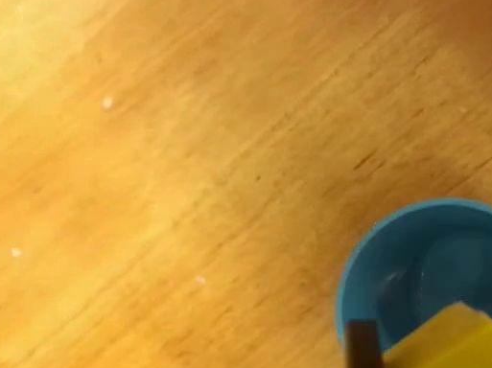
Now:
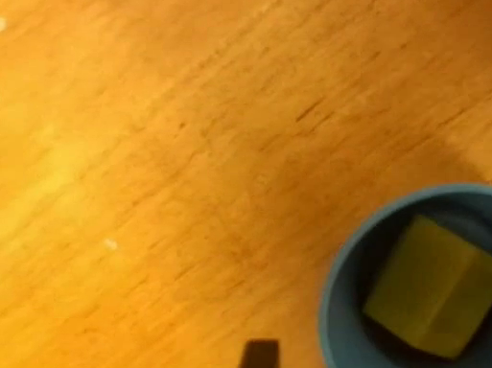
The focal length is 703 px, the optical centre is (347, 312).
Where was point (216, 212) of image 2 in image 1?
[288, 249]
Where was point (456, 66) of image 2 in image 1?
[487, 118]
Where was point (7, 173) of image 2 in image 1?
[114, 225]
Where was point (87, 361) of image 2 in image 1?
out of view
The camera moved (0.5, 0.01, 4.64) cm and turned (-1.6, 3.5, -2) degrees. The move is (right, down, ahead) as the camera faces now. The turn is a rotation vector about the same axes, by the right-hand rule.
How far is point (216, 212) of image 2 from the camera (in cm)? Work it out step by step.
Match in image 1: (288, 249)
Lens distortion: small
Without the rotation = (288, 249) rotated by (1.6, -3.5, 2) degrees = (247, 226)
Shift in x = 247 - 216 = 31 px
Pixels from centre = 247 - 347 = -100 px
Depth = (focal length * move right - pixels from centre * move ahead) / shift = (703 * 0.5 - (-100) * 4.64) / 31 = (351.5 - (-464)) / 31 = 815.5 / 31 = 26.3 cm
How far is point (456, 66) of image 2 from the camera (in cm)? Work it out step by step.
Match in image 1: (487, 118)
Lens distortion: small
Without the rotation = (487, 118) rotated by (1.6, -3.5, 2) degrees = (451, 103)
Shift in y = 103 - 66 = 37 px
Pixels from centre = 103 - 312 = -209 px
Depth = (focal length * move down - pixels from centre * move ahead) / shift = (703 * 0.01 - (-209) * 4.64) / 37 = (7.03 - (-969.76)) / 37 = 976.79 / 37 = 26.4 cm
